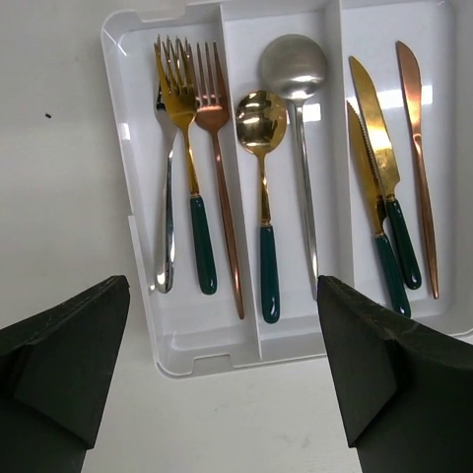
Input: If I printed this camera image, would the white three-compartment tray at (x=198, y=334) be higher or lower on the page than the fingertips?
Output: Lower.
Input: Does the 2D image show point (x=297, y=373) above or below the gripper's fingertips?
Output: Below.
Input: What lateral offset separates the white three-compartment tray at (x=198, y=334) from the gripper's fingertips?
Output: Left 26 millimeters.
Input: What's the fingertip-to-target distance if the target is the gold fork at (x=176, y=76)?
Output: About 193 millimeters.
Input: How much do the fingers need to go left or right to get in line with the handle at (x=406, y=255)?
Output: Right 150 millimeters.
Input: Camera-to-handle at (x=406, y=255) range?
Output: About 322 millimeters.
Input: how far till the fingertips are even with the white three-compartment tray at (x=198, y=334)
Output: About 67 millimeters.
